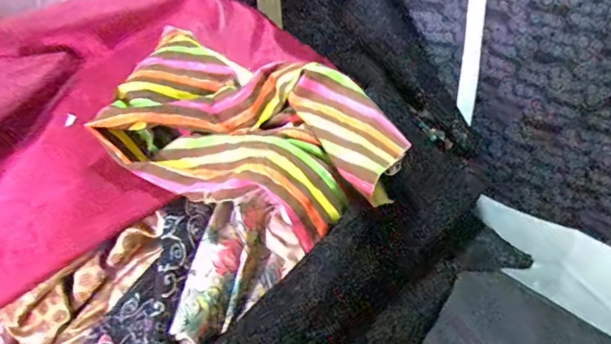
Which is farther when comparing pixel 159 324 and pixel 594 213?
pixel 594 213

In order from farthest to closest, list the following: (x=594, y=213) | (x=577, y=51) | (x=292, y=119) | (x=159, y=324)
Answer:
1. (x=594, y=213)
2. (x=577, y=51)
3. (x=292, y=119)
4. (x=159, y=324)

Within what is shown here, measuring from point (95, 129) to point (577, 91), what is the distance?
0.662 meters

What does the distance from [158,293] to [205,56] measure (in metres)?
0.317

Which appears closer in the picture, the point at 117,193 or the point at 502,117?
the point at 117,193

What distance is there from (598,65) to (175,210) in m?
0.600

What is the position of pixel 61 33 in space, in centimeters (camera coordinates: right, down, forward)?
(-35.2, -20.0, 65.3)

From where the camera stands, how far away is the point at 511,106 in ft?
2.426

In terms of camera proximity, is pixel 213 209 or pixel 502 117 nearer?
pixel 213 209

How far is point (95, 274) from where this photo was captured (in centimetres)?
56.0

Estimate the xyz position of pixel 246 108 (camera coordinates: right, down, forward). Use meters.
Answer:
(-0.073, -0.079, 0.565)

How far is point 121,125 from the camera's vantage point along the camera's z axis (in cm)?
53.2

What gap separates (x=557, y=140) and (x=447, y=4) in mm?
280

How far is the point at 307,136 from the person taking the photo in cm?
52.6

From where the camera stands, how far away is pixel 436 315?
58.8 cm

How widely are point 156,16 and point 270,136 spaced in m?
0.316

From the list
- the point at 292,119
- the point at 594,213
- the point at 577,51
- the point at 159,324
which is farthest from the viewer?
the point at 594,213

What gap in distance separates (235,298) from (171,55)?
32.3cm

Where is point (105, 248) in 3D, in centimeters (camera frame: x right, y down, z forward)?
(-24.4, 9.3, 55.1)

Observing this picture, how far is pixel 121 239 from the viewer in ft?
1.851

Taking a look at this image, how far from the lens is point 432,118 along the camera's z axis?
2.602 ft

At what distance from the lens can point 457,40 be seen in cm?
76.2

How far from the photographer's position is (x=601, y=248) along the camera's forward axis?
0.742 meters
